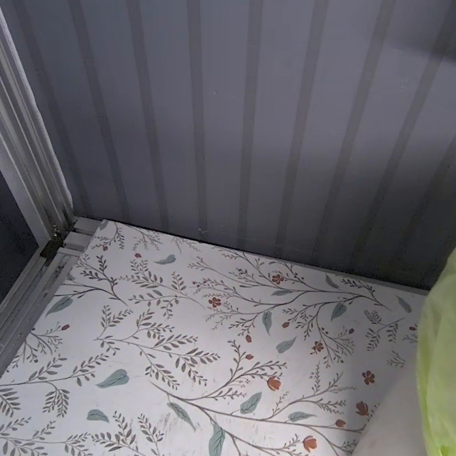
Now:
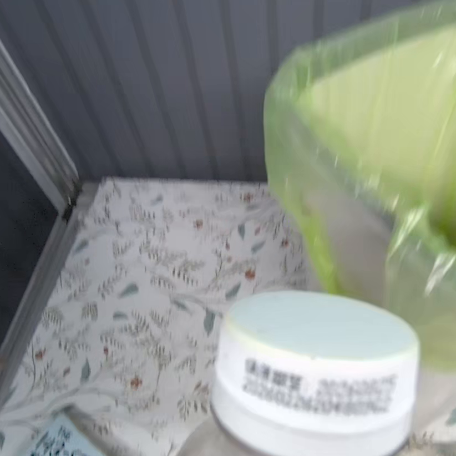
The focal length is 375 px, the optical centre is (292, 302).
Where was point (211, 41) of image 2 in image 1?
[281, 102]
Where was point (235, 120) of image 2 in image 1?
[282, 191]
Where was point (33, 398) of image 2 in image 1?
out of view
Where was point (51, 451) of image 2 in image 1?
out of view
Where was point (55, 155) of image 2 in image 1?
[51, 181]
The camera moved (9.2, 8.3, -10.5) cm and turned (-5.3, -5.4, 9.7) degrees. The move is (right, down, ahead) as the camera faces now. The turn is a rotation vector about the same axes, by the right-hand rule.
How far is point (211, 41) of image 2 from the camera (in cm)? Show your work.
In image 1: (281, 102)
Lens distortion: small, but non-square pixels can throw off triangulation
Depth by eye ≈ 48.2 cm
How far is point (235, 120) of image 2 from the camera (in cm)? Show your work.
In image 1: (282, 191)
Lens distortion: small, but non-square pixels can throw off triangulation
Depth by eye ≈ 57.1 cm
